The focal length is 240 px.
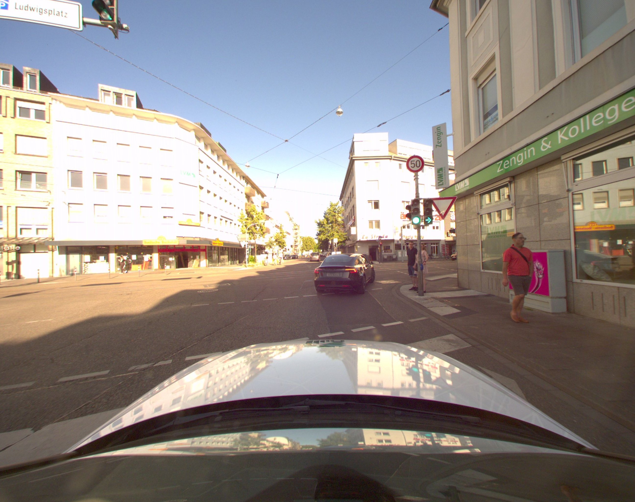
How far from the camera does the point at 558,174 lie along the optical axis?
512 cm

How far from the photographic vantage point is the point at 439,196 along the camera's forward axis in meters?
7.72

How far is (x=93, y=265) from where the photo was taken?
22.7 meters

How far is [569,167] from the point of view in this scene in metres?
4.87

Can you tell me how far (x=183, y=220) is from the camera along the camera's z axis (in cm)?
2598

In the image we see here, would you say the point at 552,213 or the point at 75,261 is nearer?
the point at 552,213

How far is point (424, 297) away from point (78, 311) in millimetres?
9836

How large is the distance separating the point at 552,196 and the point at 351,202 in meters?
39.0

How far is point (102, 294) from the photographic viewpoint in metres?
9.50

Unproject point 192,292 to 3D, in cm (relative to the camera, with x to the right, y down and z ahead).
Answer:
(-501, 162, 916)

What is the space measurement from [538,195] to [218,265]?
33258mm

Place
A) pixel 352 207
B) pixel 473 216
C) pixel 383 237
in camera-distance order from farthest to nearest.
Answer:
pixel 352 207 → pixel 383 237 → pixel 473 216

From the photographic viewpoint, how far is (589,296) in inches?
180

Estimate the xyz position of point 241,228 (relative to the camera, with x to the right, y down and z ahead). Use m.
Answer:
(-11.72, -3.03, 34.49)

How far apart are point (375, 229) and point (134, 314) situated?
111 feet

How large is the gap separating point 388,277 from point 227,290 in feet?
26.4

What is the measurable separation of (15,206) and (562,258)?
117 ft

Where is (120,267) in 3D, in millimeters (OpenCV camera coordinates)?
(-20469, 1789, 24186)

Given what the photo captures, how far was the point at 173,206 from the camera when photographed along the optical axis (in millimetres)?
25285

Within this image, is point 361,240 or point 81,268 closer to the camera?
point 81,268

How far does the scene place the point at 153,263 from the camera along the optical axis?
2447 cm

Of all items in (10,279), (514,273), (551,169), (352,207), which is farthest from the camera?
(352,207)

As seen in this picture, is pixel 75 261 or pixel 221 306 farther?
pixel 75 261
